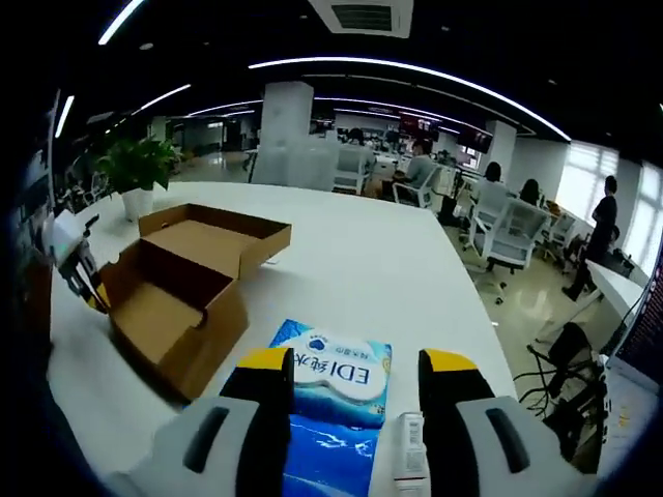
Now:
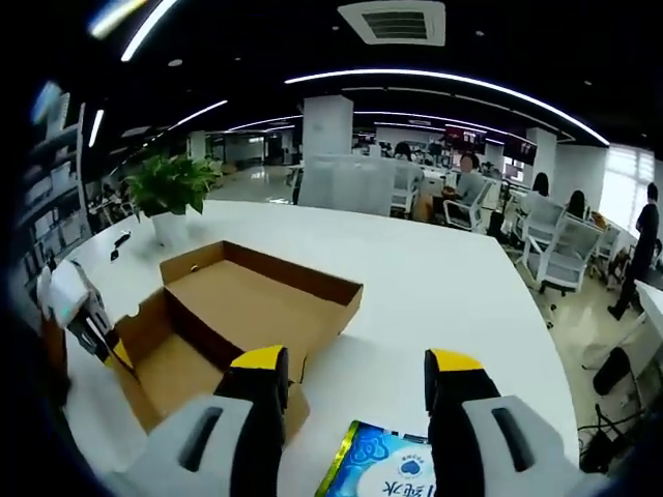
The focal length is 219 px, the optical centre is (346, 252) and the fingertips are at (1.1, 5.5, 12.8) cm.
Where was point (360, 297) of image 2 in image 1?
[290, 235]
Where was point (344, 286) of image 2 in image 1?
[276, 226]
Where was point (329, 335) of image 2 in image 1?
[262, 255]
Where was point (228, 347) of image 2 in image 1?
[193, 269]
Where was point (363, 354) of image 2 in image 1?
[295, 284]
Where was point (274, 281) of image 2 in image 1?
[227, 230]
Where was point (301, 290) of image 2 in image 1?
[247, 234]
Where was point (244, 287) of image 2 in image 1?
[204, 233]
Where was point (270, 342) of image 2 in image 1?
[221, 260]
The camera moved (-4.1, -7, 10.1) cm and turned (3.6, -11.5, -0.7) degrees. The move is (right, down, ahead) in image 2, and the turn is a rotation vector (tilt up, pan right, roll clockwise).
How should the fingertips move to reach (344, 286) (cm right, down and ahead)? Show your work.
In image 1: (276, 226)
Lens distortion: small
Without the rotation = (276, 226) rotated by (-3.6, 11.5, 0.7) degrees = (323, 240)
Shift in y = 240 - 286 = -46 px
Pixels from centre = 240 - 252 = -12 px
Depth = (focal length * move down - pixels from centre * move ahead) / shift = (219 * (-7) - (-12) * 10.1) / (-46) = (-1533 - (-121.2)) / (-46) = -1411.8 / (-46) = 30.7 cm
Right of the camera = (x - centre x) * depth / focal length = (344 - 346) * 30.7 / 219 = -0.3 cm
Down from the camera = (y - centre y) * depth / focal length = (286 - 252) * 30.7 / 219 = 4.8 cm
Offset = (right, down, depth) - fingertips = (-0.3, 4.8, 30.7) - (1.1, 5.5, 12.8) = (-1.4, -0.7, 17.9) cm
Is that point where the fingertips would close? no
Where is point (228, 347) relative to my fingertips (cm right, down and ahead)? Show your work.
In image 1: (193, 269)
Lens distortion: too large to triangulate
Depth ~ 21.4 cm
Right of the camera ~ -14.1 cm
Down from the camera ~ 11.2 cm
Offset = (right, down, depth) - fingertips = (-14.1, 11.2, 21.4) - (1.1, 5.5, 12.8) = (-15.2, 5.7, 8.6) cm
Is that point where the fingertips would close? no
